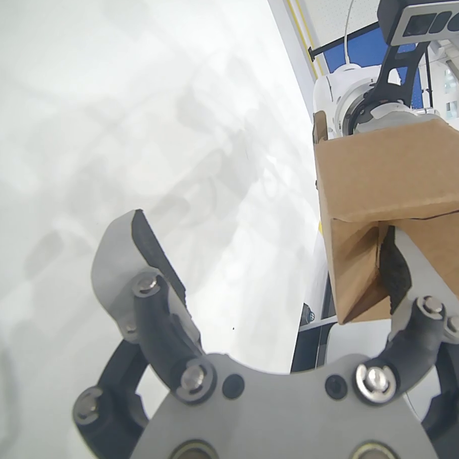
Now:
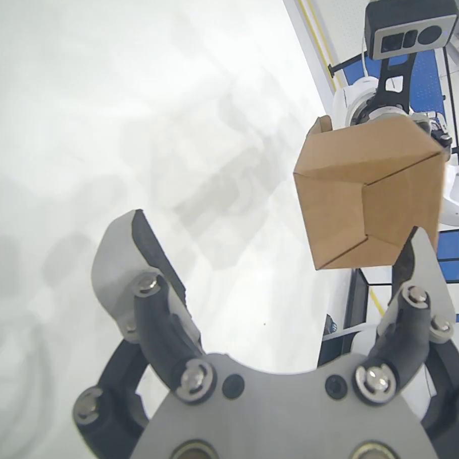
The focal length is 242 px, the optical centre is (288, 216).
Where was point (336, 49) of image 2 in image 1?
[317, 31]
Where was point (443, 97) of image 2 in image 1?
[423, 87]
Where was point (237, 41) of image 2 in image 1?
[205, 20]
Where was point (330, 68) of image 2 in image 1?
[311, 51]
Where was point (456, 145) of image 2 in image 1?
hidden
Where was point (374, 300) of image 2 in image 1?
hidden
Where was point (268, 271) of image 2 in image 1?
[240, 271]
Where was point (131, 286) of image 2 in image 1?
on the gripper
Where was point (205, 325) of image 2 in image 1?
hidden
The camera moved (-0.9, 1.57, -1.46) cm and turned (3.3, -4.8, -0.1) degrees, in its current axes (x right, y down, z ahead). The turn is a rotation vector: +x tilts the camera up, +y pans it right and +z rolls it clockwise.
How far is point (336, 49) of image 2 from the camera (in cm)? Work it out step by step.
Same point in image 1: (317, 31)
Lens distortion: too large to triangulate
Depth ≈ 259.7 cm
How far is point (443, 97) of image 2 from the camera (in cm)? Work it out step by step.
Same point in image 1: (423, 87)
Lens distortion: too large to triangulate
Depth ≈ 249.0 cm
